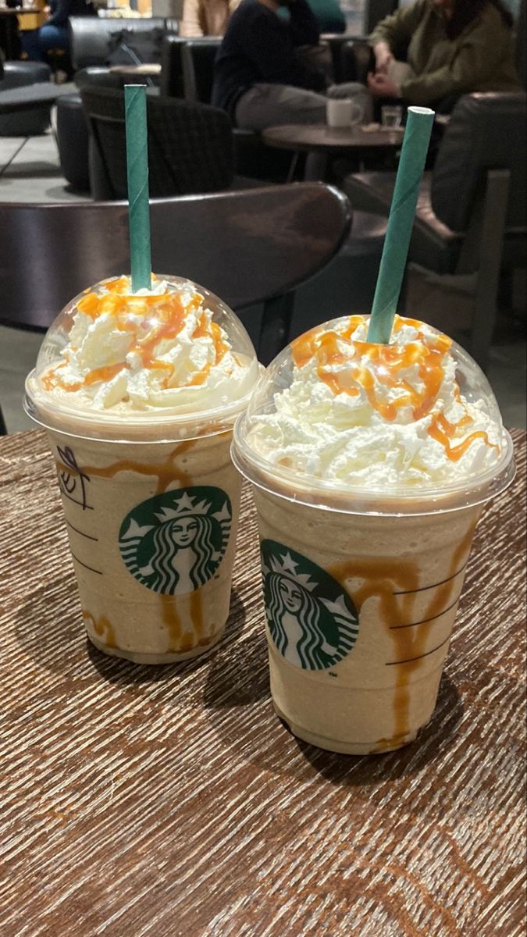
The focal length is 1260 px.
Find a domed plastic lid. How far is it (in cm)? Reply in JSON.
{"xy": [376, 422], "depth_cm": 45.4}
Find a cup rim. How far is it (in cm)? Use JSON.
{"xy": [368, 495], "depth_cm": 44.3}
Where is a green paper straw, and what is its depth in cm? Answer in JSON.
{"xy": [400, 224], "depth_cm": 44.6}
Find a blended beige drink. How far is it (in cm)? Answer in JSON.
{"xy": [368, 521], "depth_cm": 44.8}
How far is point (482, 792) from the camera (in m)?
0.483
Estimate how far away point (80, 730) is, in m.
0.503
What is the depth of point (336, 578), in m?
0.465
